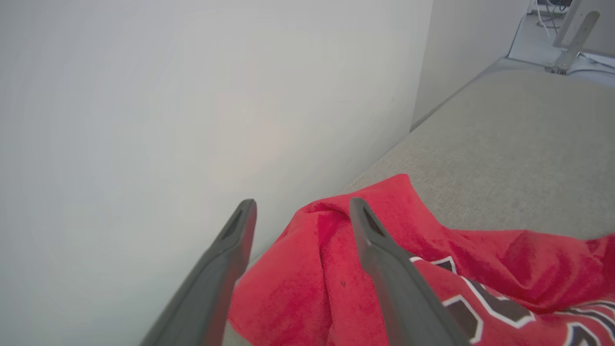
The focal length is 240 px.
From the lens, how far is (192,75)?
20.6 centimetres

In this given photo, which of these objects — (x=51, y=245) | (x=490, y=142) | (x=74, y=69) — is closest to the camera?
(x=74, y=69)

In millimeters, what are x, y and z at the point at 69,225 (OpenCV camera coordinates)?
(-211, 52, 205)

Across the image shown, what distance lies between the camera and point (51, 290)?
0.221 m

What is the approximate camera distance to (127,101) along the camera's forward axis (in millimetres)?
186

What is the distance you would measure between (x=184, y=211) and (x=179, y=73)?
153 millimetres

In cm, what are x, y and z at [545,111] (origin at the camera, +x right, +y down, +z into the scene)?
(38.9, -9.2, 36.7)

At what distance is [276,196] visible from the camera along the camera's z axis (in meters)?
0.351

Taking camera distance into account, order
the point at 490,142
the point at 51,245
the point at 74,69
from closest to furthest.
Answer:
1. the point at 74,69
2. the point at 51,245
3. the point at 490,142

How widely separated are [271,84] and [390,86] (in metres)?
0.225

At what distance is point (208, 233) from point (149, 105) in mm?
179

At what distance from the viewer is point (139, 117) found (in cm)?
19.7

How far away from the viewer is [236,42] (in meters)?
0.214

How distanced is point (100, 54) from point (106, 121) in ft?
0.167

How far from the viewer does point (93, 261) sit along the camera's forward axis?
0.770ft

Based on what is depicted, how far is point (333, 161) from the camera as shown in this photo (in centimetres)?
39.3

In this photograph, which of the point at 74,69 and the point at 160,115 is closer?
the point at 74,69

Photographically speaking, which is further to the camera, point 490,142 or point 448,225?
point 490,142

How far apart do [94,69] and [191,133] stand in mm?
86

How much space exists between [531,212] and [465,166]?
86 mm

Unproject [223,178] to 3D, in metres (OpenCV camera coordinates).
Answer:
(-0.097, 0.013, 0.281)

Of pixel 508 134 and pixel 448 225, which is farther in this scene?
pixel 508 134

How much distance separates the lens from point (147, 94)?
19.2 cm
